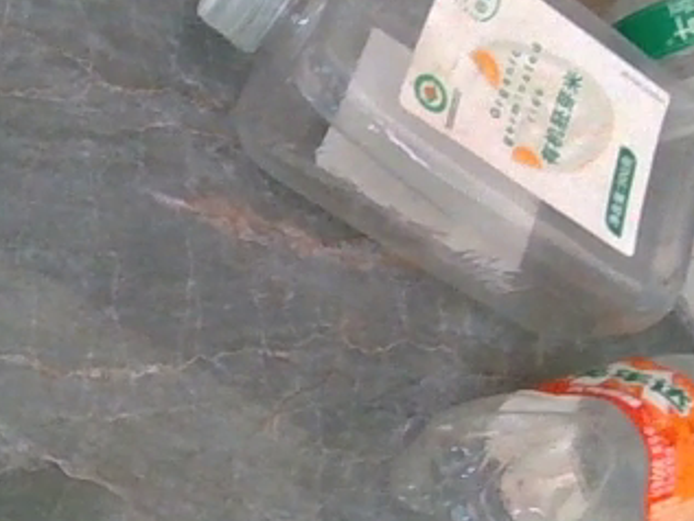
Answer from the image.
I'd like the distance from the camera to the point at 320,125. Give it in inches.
9.0
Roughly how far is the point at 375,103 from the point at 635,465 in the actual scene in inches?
4.6
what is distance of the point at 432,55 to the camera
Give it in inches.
9.3
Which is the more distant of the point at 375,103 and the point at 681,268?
point at 681,268
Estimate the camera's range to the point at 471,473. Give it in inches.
8.8
